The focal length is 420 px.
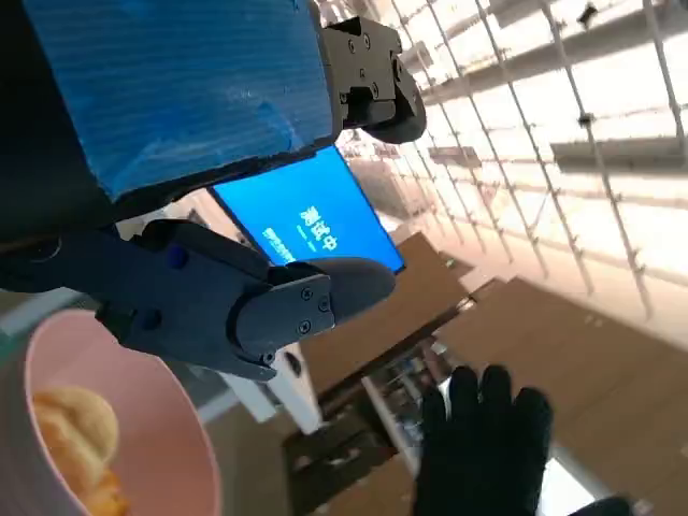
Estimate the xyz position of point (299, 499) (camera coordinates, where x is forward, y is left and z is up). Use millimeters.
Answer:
(2732, 282, -1558)

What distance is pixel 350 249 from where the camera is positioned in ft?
4.26

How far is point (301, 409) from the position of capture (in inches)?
45.68

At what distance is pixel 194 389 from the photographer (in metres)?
1.24

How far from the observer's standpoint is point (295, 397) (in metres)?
1.14

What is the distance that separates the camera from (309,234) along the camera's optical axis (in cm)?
124.4

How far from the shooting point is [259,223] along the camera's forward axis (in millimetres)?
1188

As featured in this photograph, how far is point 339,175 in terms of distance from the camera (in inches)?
47.58

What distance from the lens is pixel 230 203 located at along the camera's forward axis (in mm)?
1146

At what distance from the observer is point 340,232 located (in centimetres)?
126.9

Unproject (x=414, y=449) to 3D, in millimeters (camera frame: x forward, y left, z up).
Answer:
(2742, -469, -1236)
